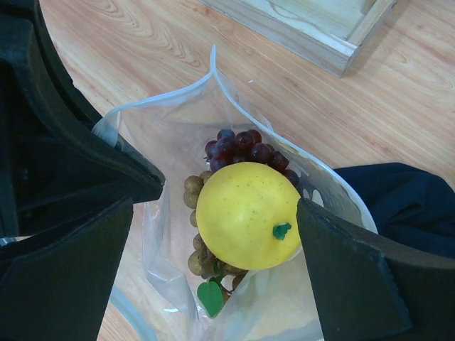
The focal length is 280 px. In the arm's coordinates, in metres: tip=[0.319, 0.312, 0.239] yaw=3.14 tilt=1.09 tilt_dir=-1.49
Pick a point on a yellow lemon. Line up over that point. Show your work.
Yellow lemon: at (247, 202)
Going straight down, the gripper lands at: (224, 209)
Offset right in the image ≈ 0.015 m
Offset up in the image ≈ 0.005 m
Image right, in the arm's axes = (cos(yaw), sin(yaw)) = (cos(3.14), sin(3.14)) = (-1.000, 0.002)
Image up, in the arm's axes = (-sin(yaw), cos(yaw)) = (-0.002, -1.000)
Move = offset right × image right + offset up × image up = 0.015 × (-1.000, 0.002) + 0.005 × (-0.002, -1.000) = (-0.015, -0.005) m
New position = tip + move = (0.319, 0.312) + (-0.015, -0.005) = (0.304, 0.307) m
Distance to move = √((-0.015)² + (-0.005)²) = 0.016 m
Lined up before moving (within 0.02 m)? 0.016 < 0.02, so yes
